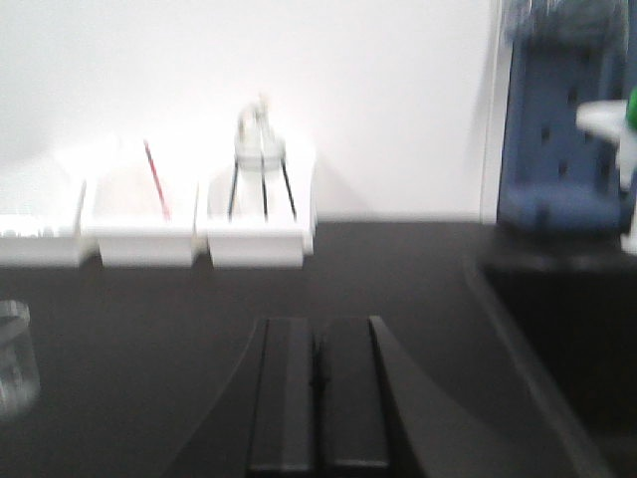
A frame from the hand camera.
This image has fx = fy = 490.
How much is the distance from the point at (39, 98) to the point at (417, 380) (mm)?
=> 922 mm.
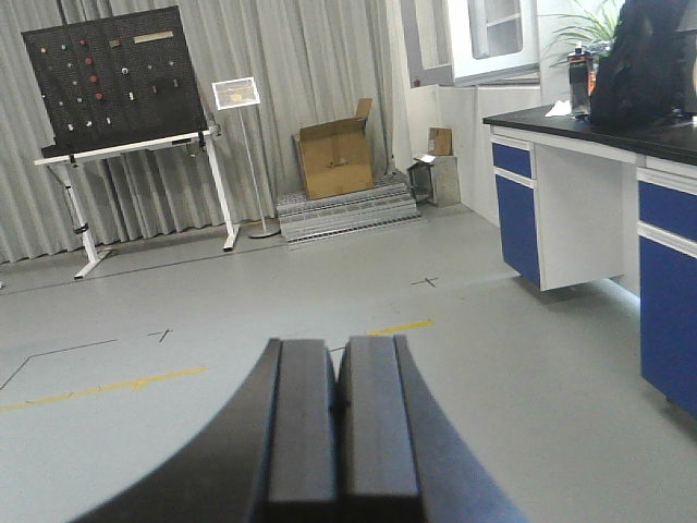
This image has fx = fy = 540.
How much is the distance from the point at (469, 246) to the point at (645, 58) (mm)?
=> 1739 mm.
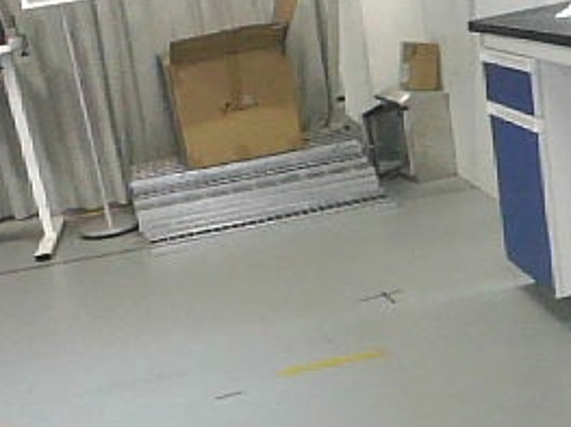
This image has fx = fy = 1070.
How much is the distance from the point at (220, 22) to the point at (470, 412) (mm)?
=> 2940 mm.
